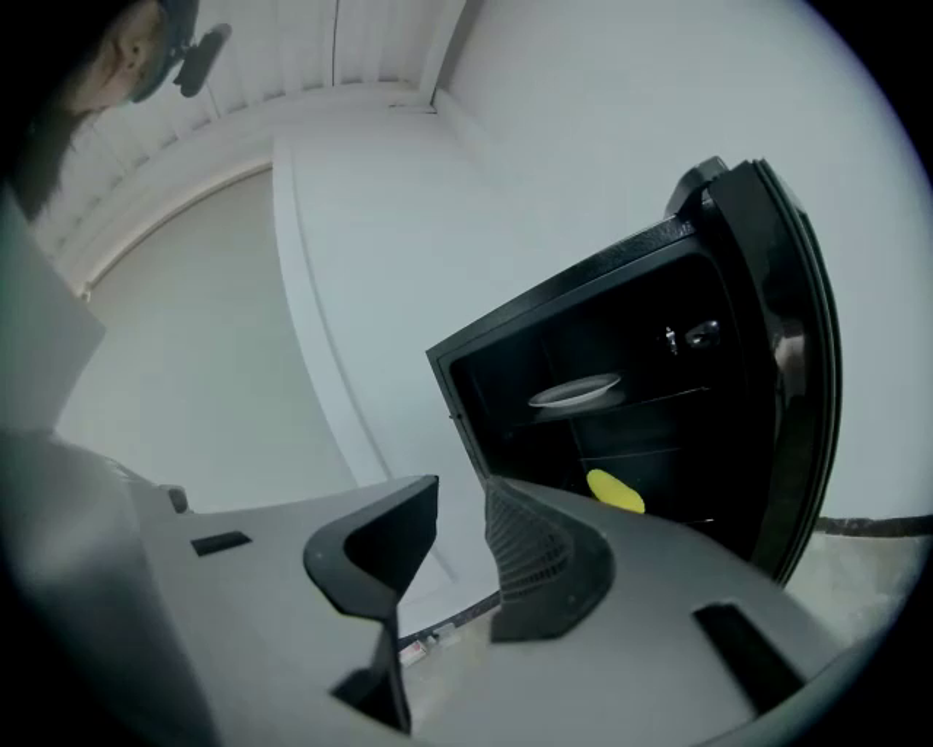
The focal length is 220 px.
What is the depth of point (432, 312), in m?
0.758
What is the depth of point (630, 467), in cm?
44.9
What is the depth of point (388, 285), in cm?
72.3
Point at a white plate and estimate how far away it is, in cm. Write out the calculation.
Pixel: (575, 393)
Edge pixels: (530, 405), (620, 379)
Apparent size = √((620 - 530)² + (405 - 379)²) = 94 px
Physical size ≈ 16.5 cm
Distance from the camera = focal length × physical size / apparent size = 220 × 16.5 / 94 = 38.6 cm
